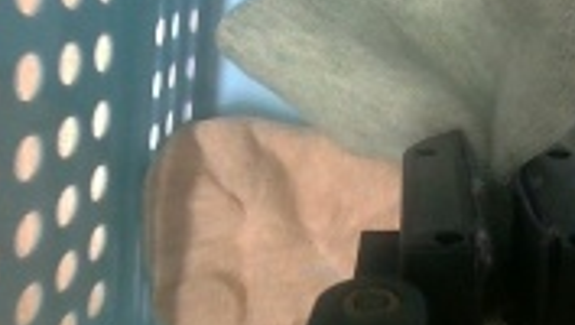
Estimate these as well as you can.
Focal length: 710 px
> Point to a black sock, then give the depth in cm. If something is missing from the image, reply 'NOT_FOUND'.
NOT_FOUND
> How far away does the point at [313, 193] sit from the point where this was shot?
18.0 cm
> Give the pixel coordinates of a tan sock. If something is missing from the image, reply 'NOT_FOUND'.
[251, 245]
